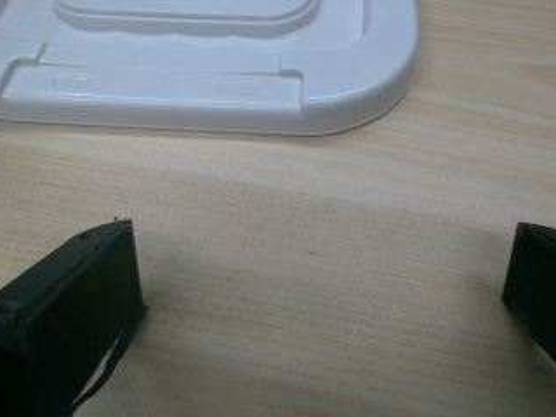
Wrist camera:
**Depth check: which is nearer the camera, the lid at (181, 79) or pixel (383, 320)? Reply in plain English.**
Looking at the lid at (181, 79) and pixel (383, 320), what sits nearer the lens is pixel (383, 320).

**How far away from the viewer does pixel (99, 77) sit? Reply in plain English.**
The photo places pixel (99, 77) at a depth of 4.7 in.

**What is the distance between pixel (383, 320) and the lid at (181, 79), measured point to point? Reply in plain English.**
Going straight from pixel (383, 320) to the lid at (181, 79) covers 3.7 in.

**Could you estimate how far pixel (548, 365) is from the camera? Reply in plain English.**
Pixel (548, 365) appears at a camera distance of 3.5 in.

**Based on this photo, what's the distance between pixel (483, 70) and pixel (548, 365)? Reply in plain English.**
Measured point to point, pixel (483, 70) and pixel (548, 365) are 3.9 in apart.

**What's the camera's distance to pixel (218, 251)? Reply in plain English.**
From the lens, pixel (218, 251) is about 4.1 in away.

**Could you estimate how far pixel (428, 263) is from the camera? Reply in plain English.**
Pixel (428, 263) is at a depth of 4.0 in.

